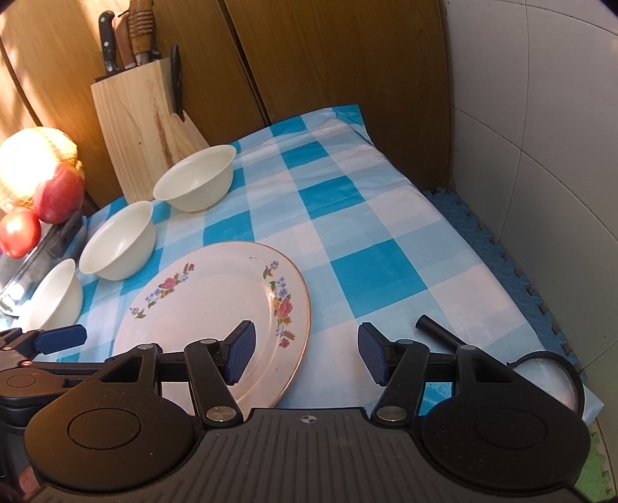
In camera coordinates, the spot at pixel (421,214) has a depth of 23.7 cm.
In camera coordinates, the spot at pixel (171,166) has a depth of 37.9 cm.
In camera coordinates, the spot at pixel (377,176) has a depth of 29.0 cm.
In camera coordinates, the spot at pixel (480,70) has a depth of 35.4 cm.
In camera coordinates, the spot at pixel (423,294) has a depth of 18.6 cm.
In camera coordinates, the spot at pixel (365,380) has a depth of 15.8 cm.
